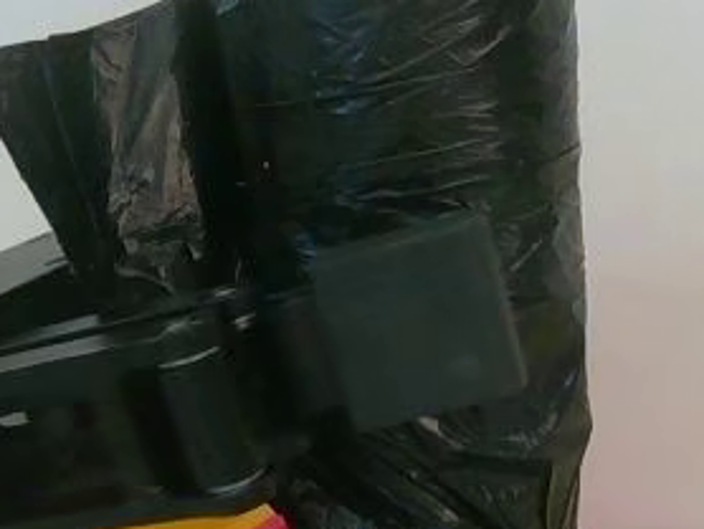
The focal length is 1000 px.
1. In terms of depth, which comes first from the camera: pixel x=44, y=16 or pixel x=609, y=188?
pixel x=609, y=188
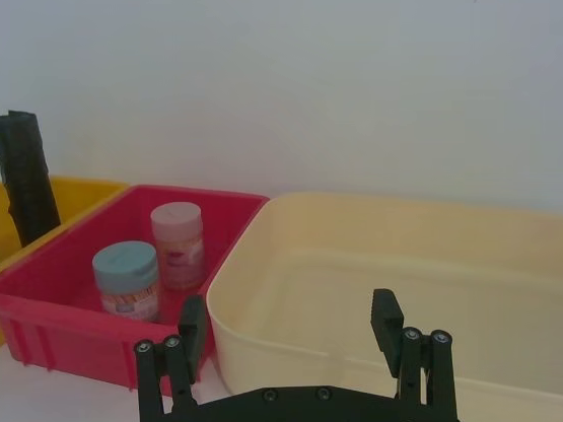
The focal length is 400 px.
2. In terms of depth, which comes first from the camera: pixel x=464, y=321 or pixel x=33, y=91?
pixel x=464, y=321
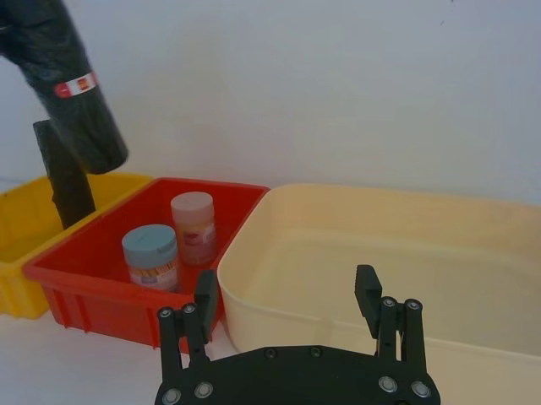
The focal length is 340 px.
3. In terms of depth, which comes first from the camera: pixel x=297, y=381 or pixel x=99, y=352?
pixel x=297, y=381
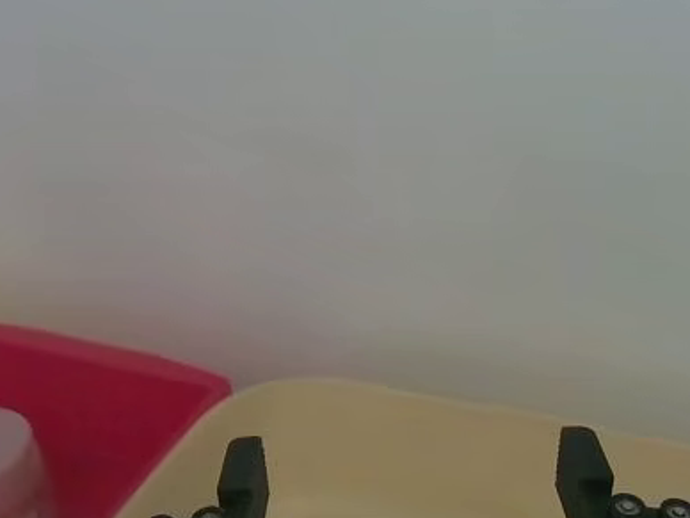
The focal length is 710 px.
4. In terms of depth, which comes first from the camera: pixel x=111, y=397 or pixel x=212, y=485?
pixel x=212, y=485
